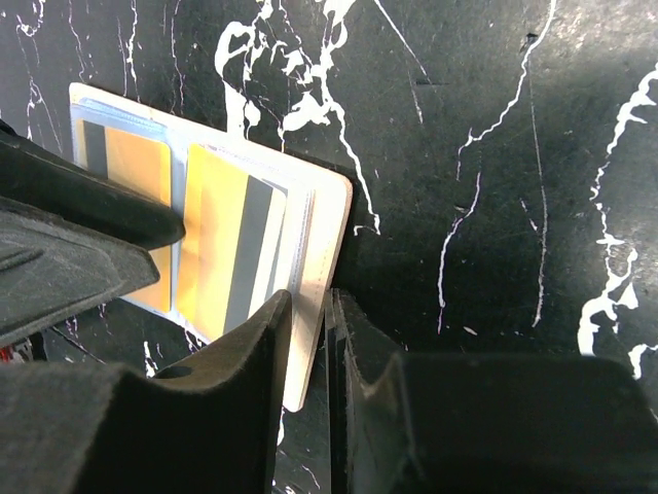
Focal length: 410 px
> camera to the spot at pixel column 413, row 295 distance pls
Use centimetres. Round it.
The depth is 14cm.
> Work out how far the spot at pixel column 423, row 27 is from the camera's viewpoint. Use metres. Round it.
Somewhere near 0.11m.
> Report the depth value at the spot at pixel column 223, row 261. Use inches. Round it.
It's roughly 7in from the lens.
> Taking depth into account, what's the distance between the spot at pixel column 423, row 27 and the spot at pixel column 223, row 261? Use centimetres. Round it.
My estimate is 12cm.
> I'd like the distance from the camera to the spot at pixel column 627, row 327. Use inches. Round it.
Close to 4in.
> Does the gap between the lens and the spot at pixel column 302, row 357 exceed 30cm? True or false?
False.
